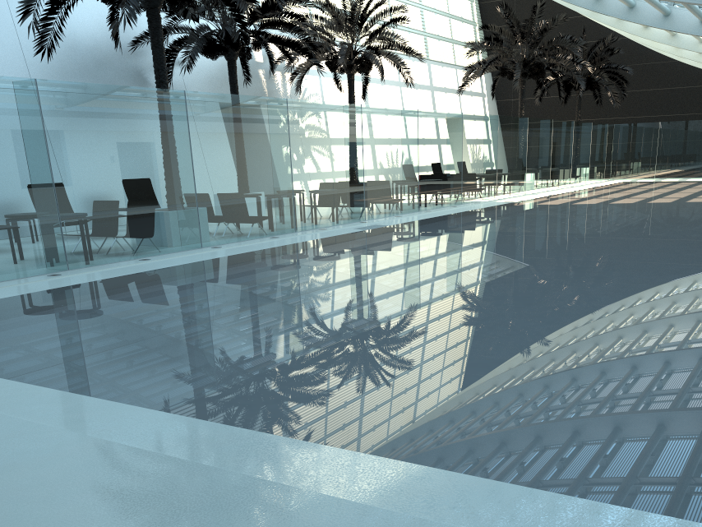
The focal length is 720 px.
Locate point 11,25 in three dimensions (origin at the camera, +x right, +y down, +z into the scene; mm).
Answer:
(-7782, -5320, 18186)

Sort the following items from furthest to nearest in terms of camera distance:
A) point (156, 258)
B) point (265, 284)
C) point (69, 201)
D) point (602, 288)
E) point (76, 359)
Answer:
point (156, 258) → point (69, 201) → point (265, 284) → point (602, 288) → point (76, 359)

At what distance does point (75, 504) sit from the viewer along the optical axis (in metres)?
3.20

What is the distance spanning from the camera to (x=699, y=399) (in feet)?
14.4

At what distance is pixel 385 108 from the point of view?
18834 millimetres

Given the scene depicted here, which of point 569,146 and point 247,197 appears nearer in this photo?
point 247,197

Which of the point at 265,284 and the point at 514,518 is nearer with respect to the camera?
the point at 514,518

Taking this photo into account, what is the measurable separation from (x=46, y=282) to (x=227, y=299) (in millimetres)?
3276

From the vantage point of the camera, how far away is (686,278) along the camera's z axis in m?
8.77

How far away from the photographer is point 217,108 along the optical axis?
13.8m

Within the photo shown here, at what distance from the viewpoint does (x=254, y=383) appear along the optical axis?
5.14 meters

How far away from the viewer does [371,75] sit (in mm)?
31447

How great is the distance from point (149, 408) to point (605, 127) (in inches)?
1388

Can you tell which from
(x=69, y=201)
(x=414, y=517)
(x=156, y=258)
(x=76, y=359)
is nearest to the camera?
(x=414, y=517)

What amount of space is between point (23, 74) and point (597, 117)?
97.5 feet

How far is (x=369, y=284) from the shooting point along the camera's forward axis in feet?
30.1

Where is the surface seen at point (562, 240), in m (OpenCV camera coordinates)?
(3.80, -0.40, 13.09)

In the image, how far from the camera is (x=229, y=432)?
13.6 feet

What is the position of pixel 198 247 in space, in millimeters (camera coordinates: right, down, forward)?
(-2766, -270, 13458)

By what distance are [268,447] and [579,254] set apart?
8.42 metres

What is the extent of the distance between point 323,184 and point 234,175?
2911 millimetres

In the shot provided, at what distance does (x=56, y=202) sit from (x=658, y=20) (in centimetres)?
1627

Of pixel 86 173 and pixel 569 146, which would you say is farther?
pixel 569 146
